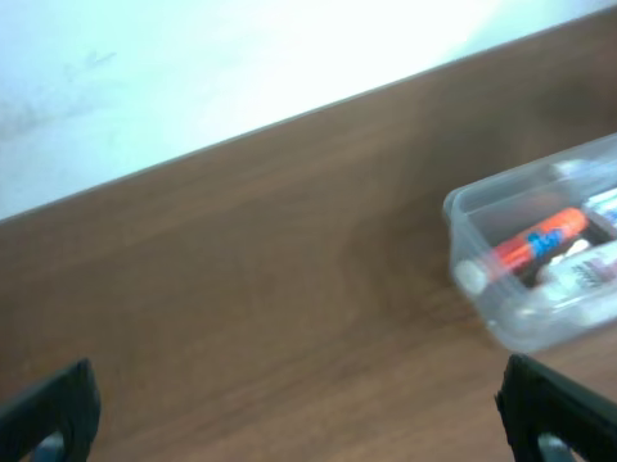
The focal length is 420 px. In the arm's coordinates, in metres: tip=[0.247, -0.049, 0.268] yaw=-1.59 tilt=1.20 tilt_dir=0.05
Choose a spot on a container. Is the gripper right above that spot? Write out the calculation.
Container: at (454, 204)
Where the gripper would land: below the picture
Offset right in the picture ≈ 0.101 m
Offset up in the picture ≈ 0.222 m
Picture right, in the arm's axes = (cos(yaw), sin(yaw)) = (cos(-1.59), sin(-1.59)) = (-0.019, -1.000)
Picture up, in the arm's axes = (-sin(yaw), cos(yaw)) = (1.000, -0.019)
Move = offset right × picture right + offset up × picture up = 0.101 × (-0.019, -1.000) + 0.222 × (1.000, -0.019) = (0.220, -0.105) m
New position = tip + move = (0.247, -0.049) + (0.220, -0.105) = (0.467, -0.154) m
Distance to move = √(0.220² + (-0.105)²) = 0.244 m
Lined up (within 0.02 m)? 0.244 ≥ 0.02, so no
